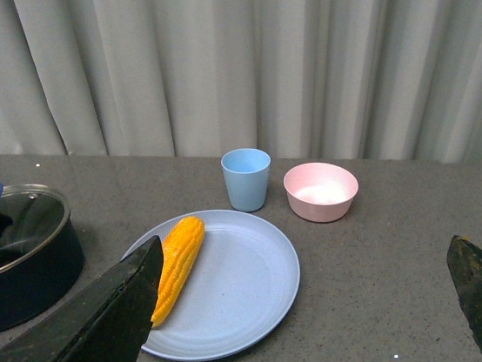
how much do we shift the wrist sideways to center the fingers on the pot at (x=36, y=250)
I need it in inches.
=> 10.2 left
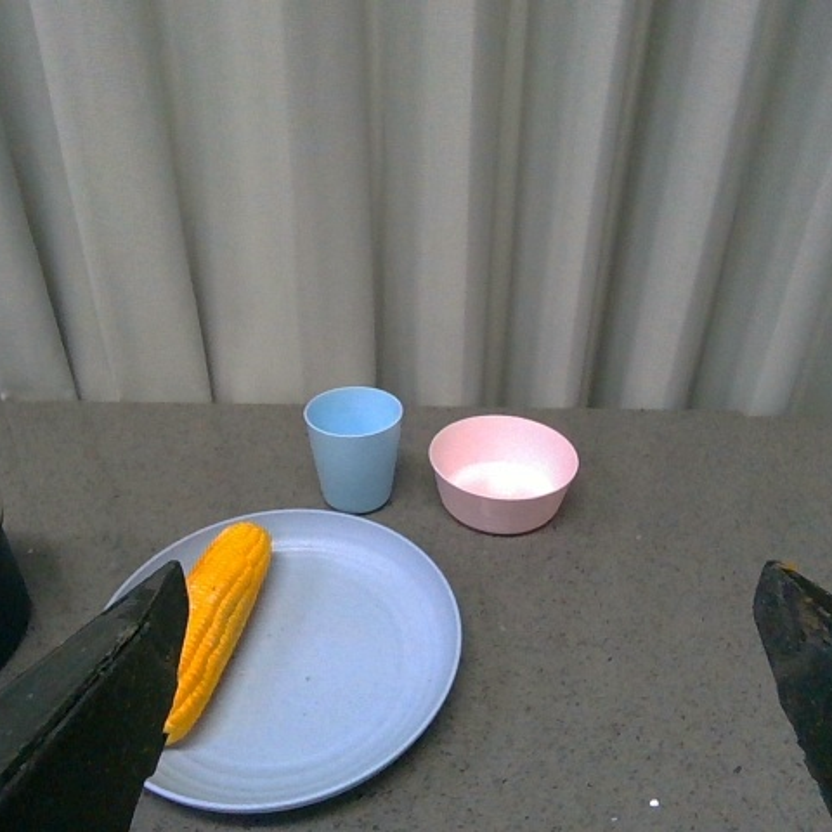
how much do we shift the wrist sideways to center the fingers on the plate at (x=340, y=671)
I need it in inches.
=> 1.8 left
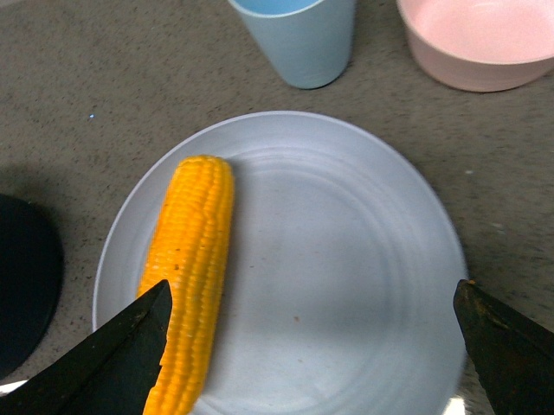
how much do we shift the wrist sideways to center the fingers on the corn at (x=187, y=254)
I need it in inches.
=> 2.3 left
